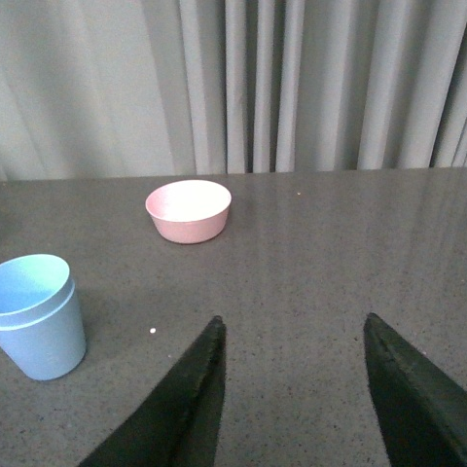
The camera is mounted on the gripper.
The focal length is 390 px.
### To aim at the blue cup located at column 46, row 331, where should the TCP go, across and up or down? Use m.
left: 0.186 / down: 0.155

### Give the along-axis distance from the fingertip plane to the blue cup located at column 46, row 331. Use m. Just the number.
0.159

